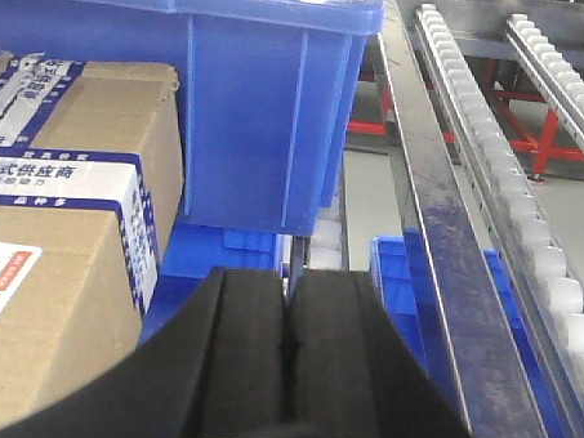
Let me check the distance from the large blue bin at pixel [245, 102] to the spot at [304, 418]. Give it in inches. 12.1
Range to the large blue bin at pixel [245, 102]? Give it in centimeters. 37.2
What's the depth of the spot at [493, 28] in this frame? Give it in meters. 1.085
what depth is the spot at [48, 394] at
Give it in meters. 0.211
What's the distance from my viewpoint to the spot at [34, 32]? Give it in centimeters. 34.8
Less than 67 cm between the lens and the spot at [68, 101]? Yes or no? Yes
